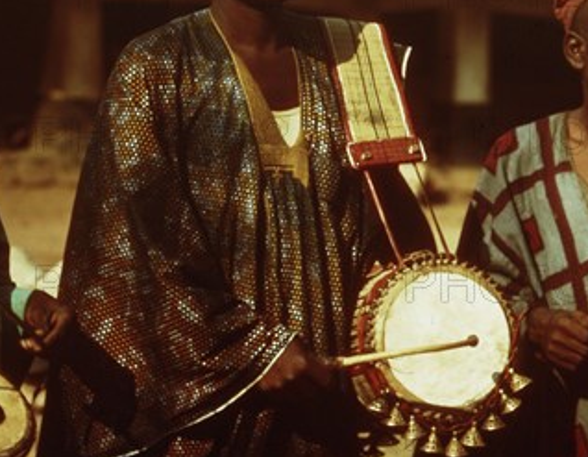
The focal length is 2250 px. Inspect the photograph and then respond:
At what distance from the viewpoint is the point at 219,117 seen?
5.30 metres

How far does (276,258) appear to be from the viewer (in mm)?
5290

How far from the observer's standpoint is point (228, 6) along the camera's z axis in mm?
5420

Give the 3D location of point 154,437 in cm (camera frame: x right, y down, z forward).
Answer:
(-32, 49, 522)

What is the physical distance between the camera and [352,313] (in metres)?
5.37

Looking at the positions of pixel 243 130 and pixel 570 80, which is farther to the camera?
pixel 570 80

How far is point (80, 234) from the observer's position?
211 inches

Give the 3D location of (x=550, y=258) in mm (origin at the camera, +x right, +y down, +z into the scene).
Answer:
(662, 77, 5842)

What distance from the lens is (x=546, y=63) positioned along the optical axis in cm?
1102

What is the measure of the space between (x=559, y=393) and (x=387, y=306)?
76cm

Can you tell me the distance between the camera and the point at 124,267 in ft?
17.2

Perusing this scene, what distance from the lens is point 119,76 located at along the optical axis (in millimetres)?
5305

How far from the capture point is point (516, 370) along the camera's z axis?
555 centimetres

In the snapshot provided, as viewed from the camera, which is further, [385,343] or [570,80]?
[570,80]

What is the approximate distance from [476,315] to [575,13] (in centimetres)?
96

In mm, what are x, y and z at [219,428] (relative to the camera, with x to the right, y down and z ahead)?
(-176, 469, 5271)

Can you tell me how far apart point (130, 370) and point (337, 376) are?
0.49 m

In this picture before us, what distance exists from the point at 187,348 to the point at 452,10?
5662mm

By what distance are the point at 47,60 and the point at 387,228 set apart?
4203mm

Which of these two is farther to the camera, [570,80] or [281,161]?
[570,80]

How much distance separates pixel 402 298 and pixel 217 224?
1.54 ft
